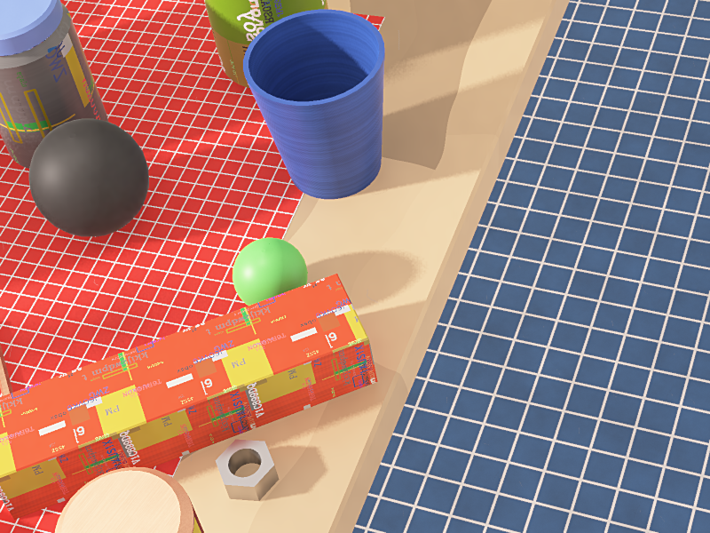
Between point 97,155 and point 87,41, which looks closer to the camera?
point 97,155

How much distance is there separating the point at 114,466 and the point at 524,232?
3.678ft

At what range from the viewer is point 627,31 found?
1.946 metres

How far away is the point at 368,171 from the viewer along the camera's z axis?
775 millimetres

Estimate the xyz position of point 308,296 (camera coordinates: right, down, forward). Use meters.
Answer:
(-0.024, 0.015, 0.689)

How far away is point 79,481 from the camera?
666mm

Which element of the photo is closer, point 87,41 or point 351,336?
point 351,336

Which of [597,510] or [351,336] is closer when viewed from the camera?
[351,336]

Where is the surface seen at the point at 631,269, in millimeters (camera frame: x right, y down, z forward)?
(338, 4, 1668)

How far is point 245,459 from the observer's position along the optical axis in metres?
0.671

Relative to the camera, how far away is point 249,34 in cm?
80.6

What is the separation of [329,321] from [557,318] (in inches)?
39.06

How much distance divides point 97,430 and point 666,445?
97.8 centimetres

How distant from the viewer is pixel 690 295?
1631mm

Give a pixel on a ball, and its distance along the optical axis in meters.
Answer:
[89, 178], 0.738 meters

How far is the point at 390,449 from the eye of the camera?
1.547 metres

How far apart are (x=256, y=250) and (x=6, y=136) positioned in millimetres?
194

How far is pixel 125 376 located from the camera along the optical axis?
2.201ft
